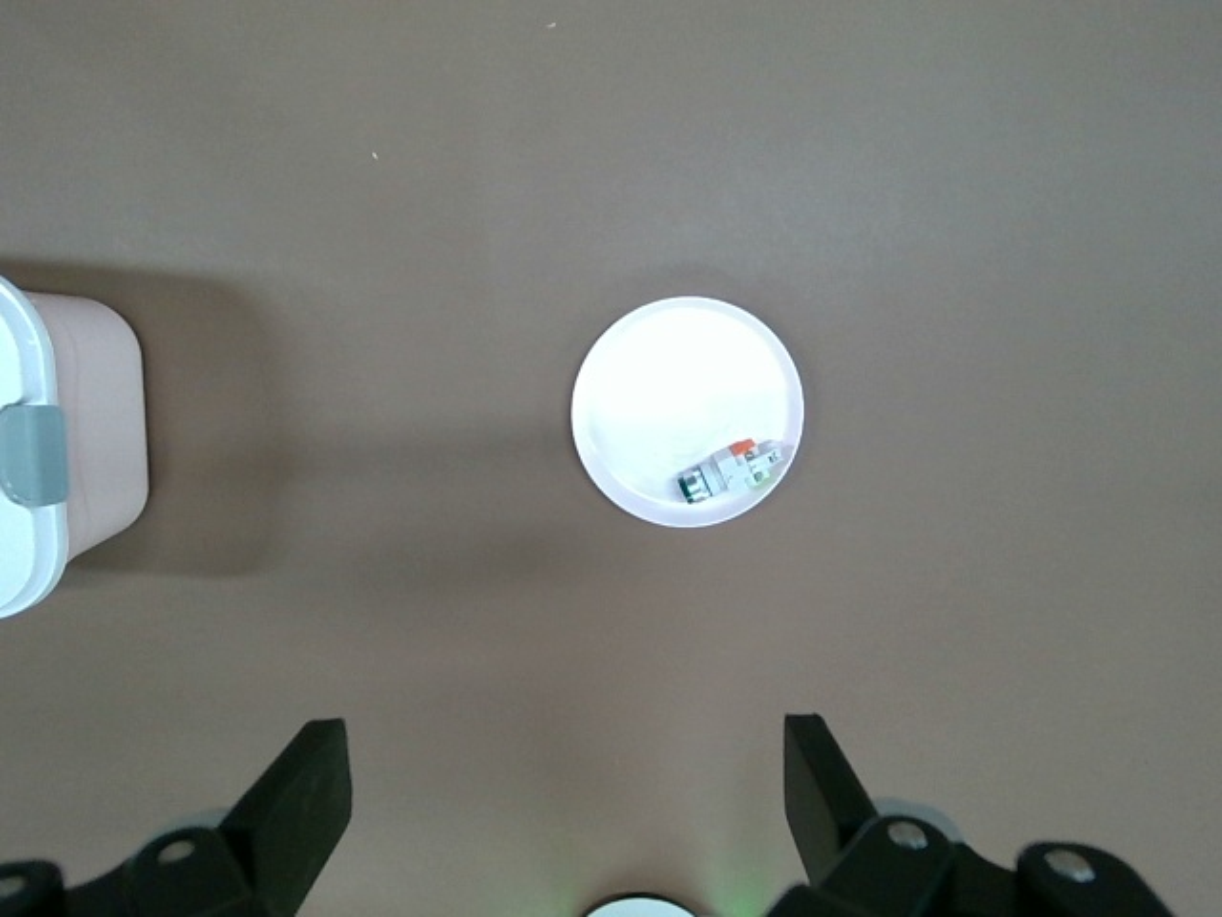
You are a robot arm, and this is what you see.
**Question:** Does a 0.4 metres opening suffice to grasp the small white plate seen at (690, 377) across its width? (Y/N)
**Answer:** Y.

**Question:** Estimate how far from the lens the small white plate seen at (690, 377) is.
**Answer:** About 604 millimetres.

